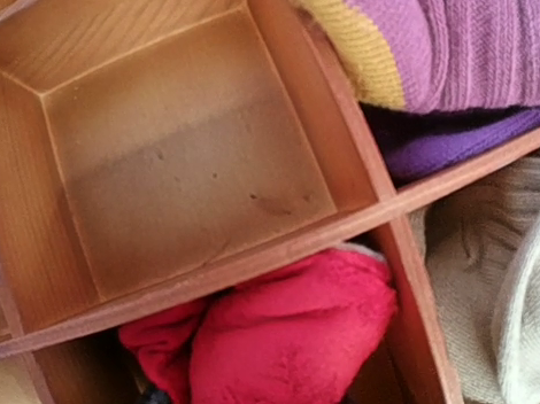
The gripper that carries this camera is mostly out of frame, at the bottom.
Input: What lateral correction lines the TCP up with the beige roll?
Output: right by 6.5 centimetres
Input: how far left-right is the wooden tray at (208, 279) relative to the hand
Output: left by 0.7 centimetres
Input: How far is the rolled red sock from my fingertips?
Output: 3.1 centimetres
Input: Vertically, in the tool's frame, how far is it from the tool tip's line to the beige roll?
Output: up by 3.9 centimetres
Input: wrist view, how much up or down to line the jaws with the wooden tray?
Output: up by 4.1 centimetres
